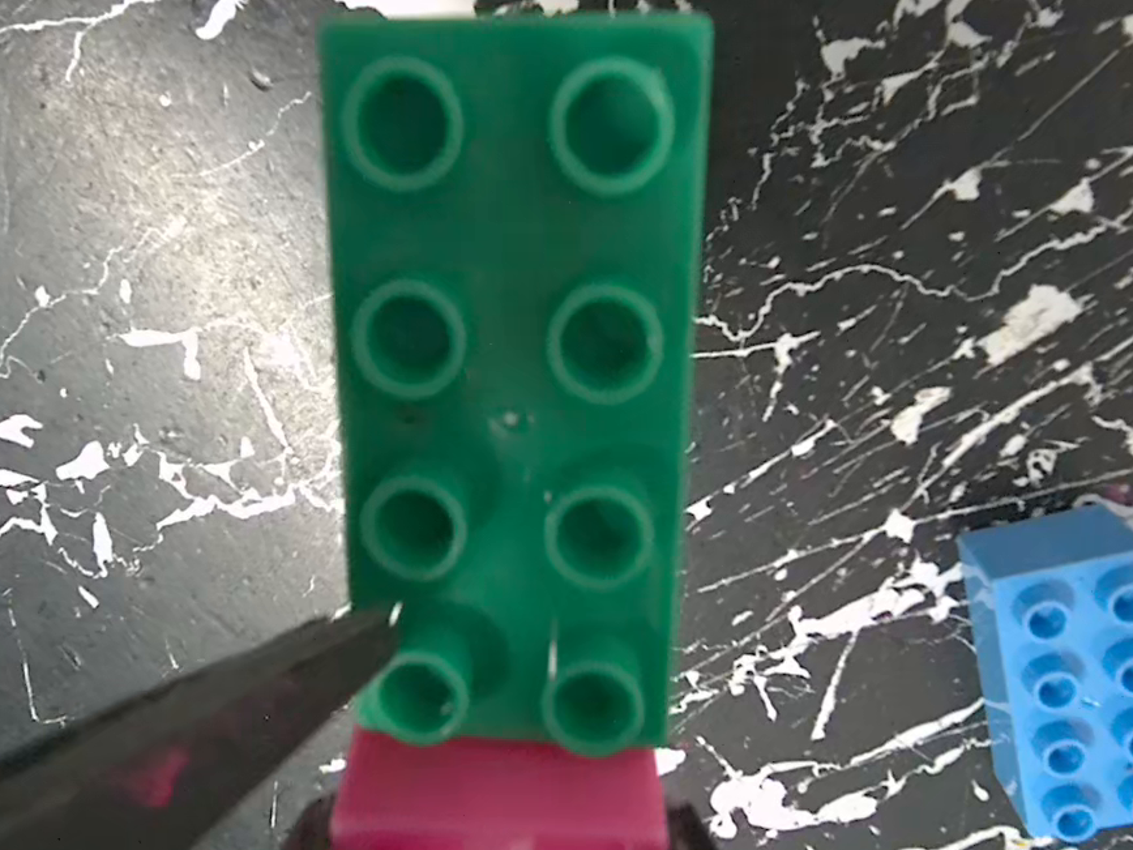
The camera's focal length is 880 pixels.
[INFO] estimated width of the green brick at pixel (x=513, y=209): 30 mm
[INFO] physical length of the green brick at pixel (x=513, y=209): 61 mm
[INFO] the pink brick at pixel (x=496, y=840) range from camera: 80 mm
